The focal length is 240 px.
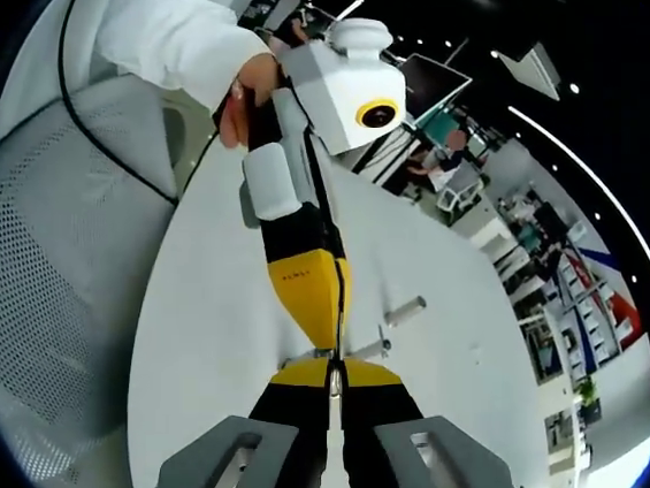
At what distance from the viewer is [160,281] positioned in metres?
0.199

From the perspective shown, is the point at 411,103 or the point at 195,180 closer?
the point at 195,180

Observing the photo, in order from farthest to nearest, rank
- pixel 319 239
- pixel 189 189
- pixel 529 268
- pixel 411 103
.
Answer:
pixel 529 268 > pixel 411 103 > pixel 189 189 > pixel 319 239

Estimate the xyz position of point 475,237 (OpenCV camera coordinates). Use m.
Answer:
(2.092, -0.103, 2.950)

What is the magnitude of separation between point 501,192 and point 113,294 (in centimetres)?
579.7

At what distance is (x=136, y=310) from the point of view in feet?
0.657

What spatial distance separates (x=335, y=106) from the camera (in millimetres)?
122

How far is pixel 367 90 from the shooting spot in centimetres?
11.5

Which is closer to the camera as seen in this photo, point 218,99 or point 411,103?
point 218,99

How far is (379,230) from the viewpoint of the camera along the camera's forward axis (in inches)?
19.20

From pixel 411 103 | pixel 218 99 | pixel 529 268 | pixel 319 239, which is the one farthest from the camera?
pixel 529 268

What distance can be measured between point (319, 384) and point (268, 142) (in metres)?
0.109

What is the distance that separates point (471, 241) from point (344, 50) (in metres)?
3.496

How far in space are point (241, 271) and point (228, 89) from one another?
189mm

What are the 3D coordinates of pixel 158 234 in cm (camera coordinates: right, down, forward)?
(-19.6, -1.3, 24.1)

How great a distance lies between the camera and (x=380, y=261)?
0.423m

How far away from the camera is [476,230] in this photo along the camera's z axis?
9.439ft

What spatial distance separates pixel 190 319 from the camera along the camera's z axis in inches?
7.73

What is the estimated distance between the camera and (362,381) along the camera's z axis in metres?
0.082

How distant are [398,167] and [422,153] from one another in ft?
1.072

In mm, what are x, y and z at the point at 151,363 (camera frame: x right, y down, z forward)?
(-147, 99, 150)

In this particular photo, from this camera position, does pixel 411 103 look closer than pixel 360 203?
No

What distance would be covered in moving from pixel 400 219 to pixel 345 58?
0.511 meters
